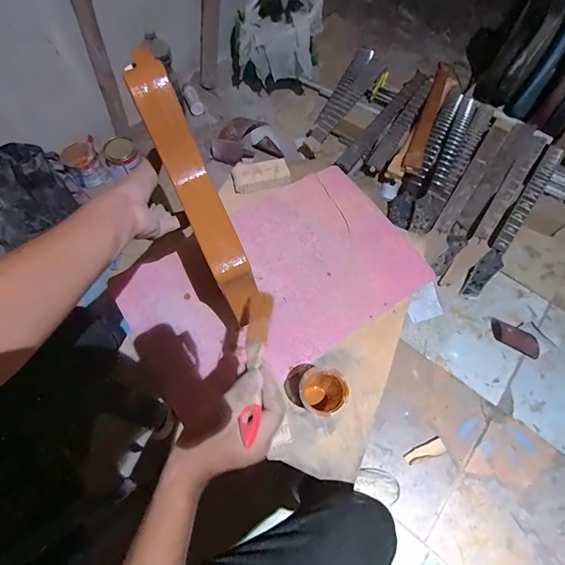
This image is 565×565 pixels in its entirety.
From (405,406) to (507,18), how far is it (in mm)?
1594

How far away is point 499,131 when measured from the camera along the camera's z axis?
1.33 meters

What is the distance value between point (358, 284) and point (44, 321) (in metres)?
0.51

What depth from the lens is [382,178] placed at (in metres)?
1.31

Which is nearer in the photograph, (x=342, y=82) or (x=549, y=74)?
(x=549, y=74)

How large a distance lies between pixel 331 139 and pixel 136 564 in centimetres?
131.0

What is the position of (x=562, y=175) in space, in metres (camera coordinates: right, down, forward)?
(0.959, -0.368, 1.284)

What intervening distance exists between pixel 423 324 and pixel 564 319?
0.43 meters

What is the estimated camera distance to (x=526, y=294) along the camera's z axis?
3.831 ft

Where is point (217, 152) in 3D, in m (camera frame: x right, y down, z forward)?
(-0.232, -0.468, 1.347)

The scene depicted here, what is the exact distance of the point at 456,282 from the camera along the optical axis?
1162 millimetres

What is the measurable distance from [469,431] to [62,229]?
1.05 meters

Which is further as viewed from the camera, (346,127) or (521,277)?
(346,127)

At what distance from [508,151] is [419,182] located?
0.35 metres

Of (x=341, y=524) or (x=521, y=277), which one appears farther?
(x=521, y=277)

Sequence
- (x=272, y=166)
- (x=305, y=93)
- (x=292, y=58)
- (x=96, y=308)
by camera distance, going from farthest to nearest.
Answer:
(x=305, y=93)
(x=292, y=58)
(x=272, y=166)
(x=96, y=308)

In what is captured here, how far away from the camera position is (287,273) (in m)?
0.72

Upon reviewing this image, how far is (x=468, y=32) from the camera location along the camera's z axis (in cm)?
160.7

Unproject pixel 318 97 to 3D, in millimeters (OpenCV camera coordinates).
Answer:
(143, -738, 1496)

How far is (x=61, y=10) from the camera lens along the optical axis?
3.428 ft

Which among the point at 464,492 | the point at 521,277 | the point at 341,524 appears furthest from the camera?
the point at 521,277

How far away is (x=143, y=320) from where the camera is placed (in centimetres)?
66.8

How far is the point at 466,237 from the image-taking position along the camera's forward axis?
1175mm
